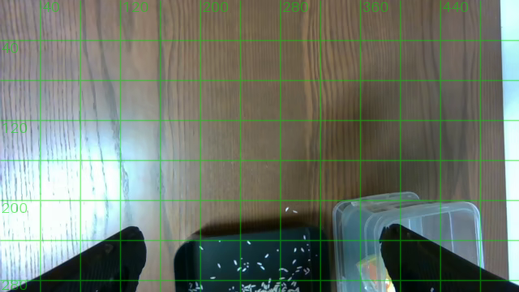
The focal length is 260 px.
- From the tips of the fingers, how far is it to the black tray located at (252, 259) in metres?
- 0.281 metres.
